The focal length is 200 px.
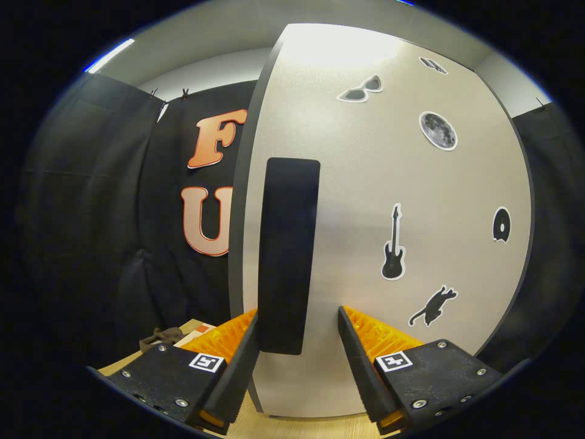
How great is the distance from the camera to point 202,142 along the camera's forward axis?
838mm

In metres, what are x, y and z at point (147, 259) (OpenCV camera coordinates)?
(-0.769, 0.228, 0.827)

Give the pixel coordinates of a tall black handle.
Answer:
(289, 243)

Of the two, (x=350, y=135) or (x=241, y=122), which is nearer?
(x=350, y=135)

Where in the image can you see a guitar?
(393,243)

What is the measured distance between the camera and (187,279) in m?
0.863

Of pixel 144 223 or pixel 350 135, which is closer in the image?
pixel 350 135

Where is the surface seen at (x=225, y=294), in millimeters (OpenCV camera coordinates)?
(-312, 393, 825)

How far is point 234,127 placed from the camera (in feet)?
2.663

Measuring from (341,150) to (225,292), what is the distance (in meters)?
0.875

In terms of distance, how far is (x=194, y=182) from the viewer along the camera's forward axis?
2.761 ft

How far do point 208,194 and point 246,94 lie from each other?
0.628m

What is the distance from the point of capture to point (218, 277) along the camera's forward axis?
828 millimetres

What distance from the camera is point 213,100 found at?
33.09 inches

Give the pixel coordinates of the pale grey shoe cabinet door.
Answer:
[369,183]

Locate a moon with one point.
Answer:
(437, 130)

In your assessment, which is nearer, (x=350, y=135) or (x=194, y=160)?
(x=350, y=135)

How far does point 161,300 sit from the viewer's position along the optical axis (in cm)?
84.0

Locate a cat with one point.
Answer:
(434, 305)

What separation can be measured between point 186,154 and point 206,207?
1.130ft

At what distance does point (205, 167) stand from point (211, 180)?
88 millimetres

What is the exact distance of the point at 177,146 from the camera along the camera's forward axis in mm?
856
